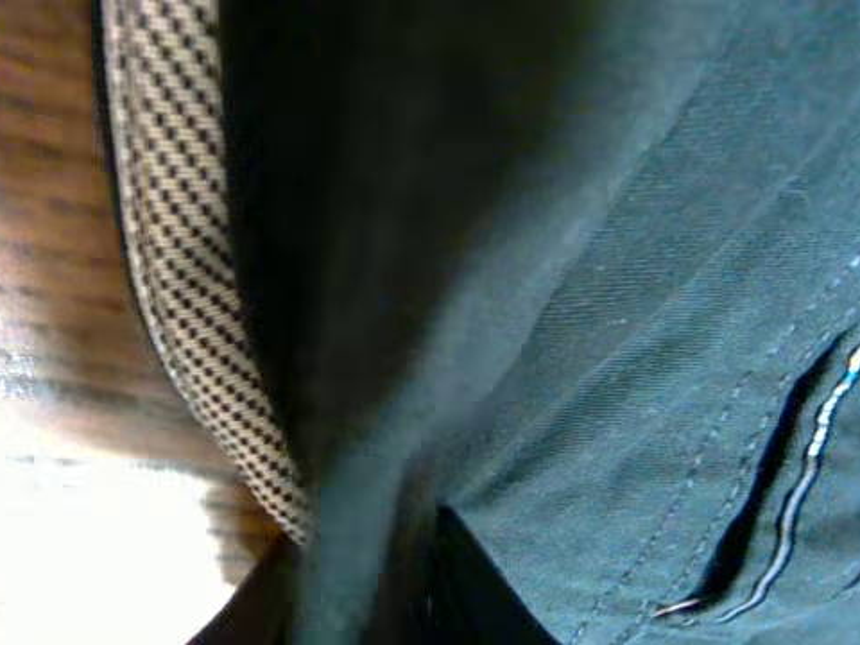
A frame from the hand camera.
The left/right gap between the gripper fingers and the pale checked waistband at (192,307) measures two centimetres left.
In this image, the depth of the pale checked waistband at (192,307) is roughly seven centimetres.
